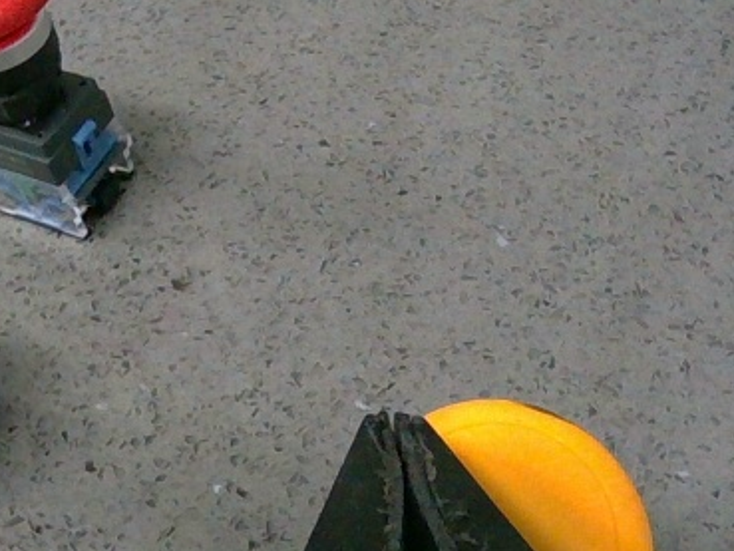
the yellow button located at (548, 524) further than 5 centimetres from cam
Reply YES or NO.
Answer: YES.
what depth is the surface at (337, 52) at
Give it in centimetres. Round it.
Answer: 27 centimetres.
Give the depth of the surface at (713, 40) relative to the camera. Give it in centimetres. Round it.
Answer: 28 centimetres.
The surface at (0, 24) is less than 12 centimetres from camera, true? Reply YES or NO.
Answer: NO.
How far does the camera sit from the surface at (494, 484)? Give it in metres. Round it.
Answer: 0.11 metres.
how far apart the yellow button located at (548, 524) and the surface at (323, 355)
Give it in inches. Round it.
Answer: 4 inches.
